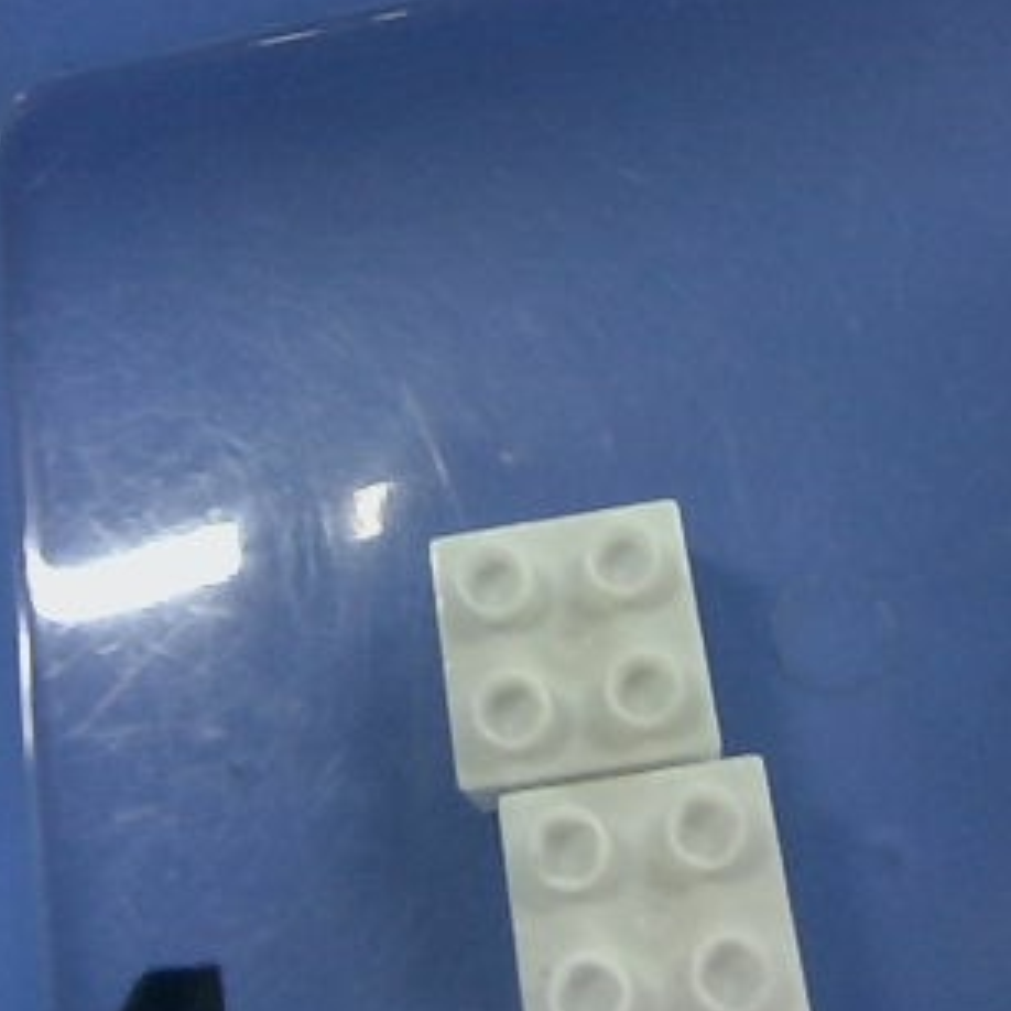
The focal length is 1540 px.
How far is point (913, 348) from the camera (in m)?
0.25
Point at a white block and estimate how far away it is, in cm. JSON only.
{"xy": [655, 953], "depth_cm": 21.3}
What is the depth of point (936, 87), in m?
0.26
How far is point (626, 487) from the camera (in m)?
0.26
